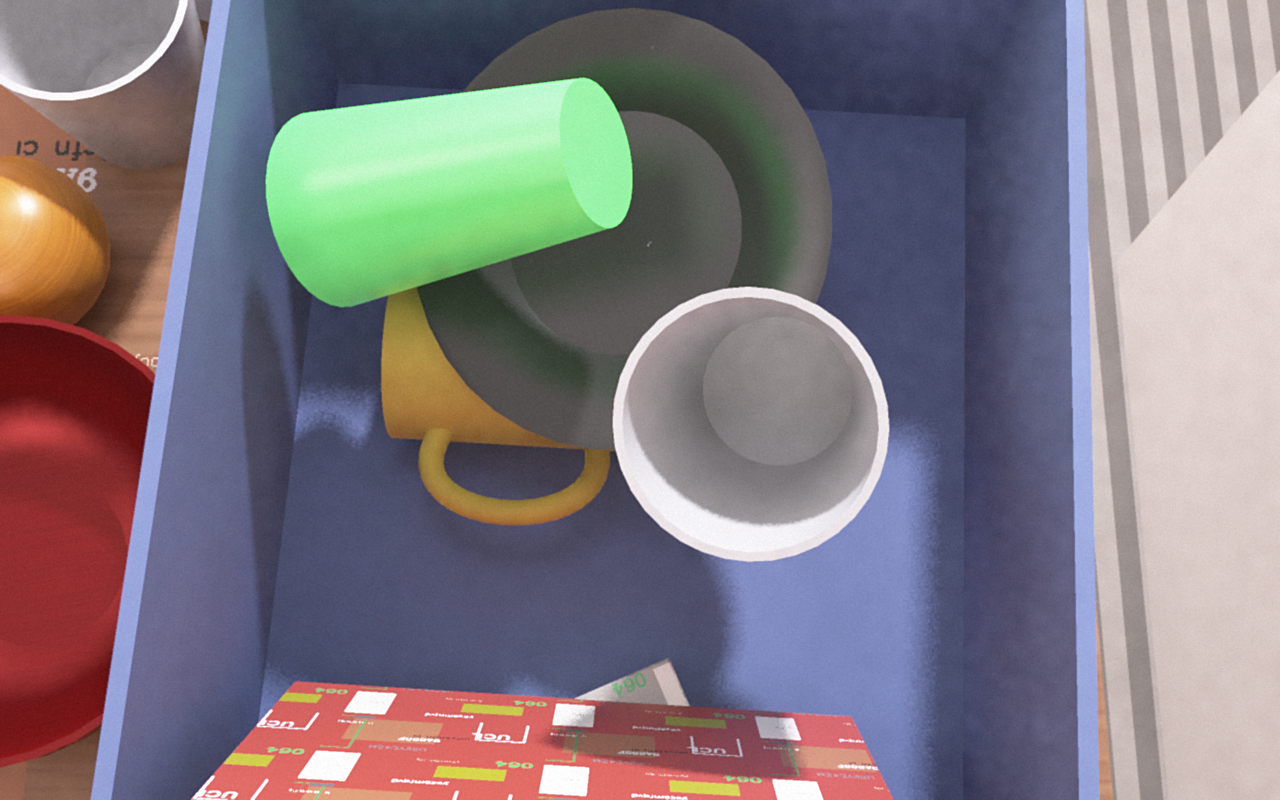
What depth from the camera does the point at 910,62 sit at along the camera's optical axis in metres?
0.651

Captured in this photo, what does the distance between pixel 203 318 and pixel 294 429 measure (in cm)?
14.5

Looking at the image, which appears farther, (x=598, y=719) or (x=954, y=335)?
(x=954, y=335)

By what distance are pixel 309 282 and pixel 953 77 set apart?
29.6 centimetres

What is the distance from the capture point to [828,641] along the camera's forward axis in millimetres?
634

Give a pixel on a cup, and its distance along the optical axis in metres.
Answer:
(443, 185), 0.512 metres

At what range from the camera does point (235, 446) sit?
0.566m

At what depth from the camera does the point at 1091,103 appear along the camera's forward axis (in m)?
1.598

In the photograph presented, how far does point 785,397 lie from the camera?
1.789 feet

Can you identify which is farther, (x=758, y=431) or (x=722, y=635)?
(x=722, y=635)

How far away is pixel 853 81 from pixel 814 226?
0.148 metres

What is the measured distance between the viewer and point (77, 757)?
0.623 metres

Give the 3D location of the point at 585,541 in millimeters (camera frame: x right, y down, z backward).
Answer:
(-23, 60, -645)

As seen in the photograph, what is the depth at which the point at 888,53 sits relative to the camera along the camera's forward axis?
645 mm

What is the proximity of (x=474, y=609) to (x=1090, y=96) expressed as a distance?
3.864 feet

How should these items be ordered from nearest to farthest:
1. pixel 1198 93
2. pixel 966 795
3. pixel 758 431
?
pixel 758 431 → pixel 966 795 → pixel 1198 93

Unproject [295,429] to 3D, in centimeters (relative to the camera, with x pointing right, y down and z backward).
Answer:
(-14.8, 1.3, -65.7)

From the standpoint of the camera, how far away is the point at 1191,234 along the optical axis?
1.343 meters
